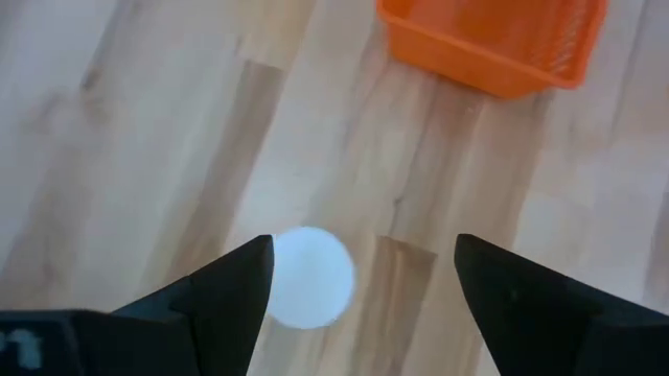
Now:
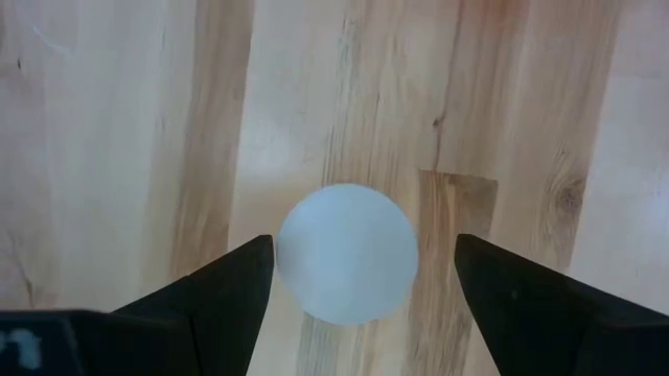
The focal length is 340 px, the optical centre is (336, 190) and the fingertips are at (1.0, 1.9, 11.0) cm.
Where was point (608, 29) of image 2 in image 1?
[530, 158]
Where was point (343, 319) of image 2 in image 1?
[295, 322]
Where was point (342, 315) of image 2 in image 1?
[295, 320]
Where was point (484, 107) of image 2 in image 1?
[434, 197]
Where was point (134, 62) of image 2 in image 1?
[183, 115]
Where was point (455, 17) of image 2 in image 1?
[420, 130]
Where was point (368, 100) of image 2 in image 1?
[348, 177]
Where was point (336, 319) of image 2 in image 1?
[294, 323]
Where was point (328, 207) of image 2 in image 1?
[300, 239]
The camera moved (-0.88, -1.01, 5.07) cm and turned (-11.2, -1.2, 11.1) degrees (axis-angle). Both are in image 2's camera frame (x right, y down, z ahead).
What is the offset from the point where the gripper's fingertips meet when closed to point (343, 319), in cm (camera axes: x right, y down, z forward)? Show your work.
Match in image 1: (295, 322)
Lens distortion: small
Corrected for the turn = (295, 322) rotated by (11.2, 1.2, -11.1) degrees = (323, 255)
Parallax in y = 255 − 319 = -64 px
Pixels from centre = 255 − 190 = 65 px
Depth = (focal length × move down − pixels from centre × move ahead) ÷ parallax = (340 × (-1.01) − 65 × 5.07) ÷ (-64) = (-343.4 − 329.55) ÷ (-64) = -672.95 ÷ (-64) = 10.5 cm
Right of the camera = (x − centre x) × depth ÷ focal length = (343 − 336) × 10.5 ÷ 340 = 0.2 cm
Down from the camera = (y − centre y) × depth ÷ focal length = (319 − 190) × 10.5 ÷ 340 = 4.0 cm
From the fingertips = (right, down, depth) − fingertips = (0.2, 4.0, 10.5) − (1.0, 1.9, 11.0) = (-0.8, 2.1, -0.5) cm
Would the fingertips close on that exact spot? maybe
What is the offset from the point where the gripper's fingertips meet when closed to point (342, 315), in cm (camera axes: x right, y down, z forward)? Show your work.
Match in image 1: (295, 320)
Lens distortion: small
Corrected for the turn = (295, 320) rotated by (11.2, 1.2, -11.1) degrees = (322, 253)
Parallax in y = 253 − 315 = -62 px
Pixels from centre = 253 − 190 = 63 px
Depth = (focal length × move down − pixels from centre × move ahead) ÷ parallax = (340 × (-1.01) − 63 × 5.07) ÷ (-62) = (-343.4 − 319.41) ÷ (-62) = -662.81 ÷ (-62) = 10.7 cm
Right of the camera = (x − centre x) × depth ÷ focal length = (342 − 336) × 10.7 ÷ 340 = 0.2 cm
Down from the camera = (y − centre y) × depth ÷ focal length = (315 − 190) × 10.7 ÷ 340 = 3.9 cm
From the fingertips = (right, down, depth) − fingertips = (0.2, 3.9, 10.7) − (1.0, 1.9, 11.0) = (-0.8, 2.0, -0.3) cm
Would the fingertips close on that exact spot? no
